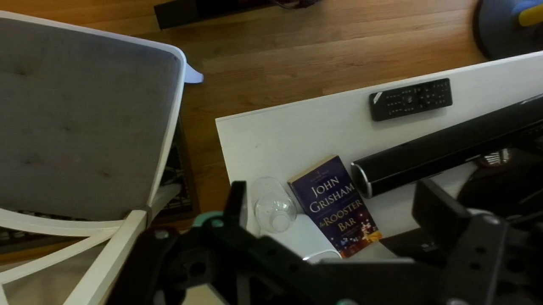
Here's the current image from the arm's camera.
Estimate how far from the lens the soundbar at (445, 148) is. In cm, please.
56.7
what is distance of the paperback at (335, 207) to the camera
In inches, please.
23.4
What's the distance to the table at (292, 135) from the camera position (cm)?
60.4
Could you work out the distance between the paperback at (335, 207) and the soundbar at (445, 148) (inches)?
8.9
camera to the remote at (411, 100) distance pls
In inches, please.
23.4
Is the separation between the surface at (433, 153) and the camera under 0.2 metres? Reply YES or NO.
NO.
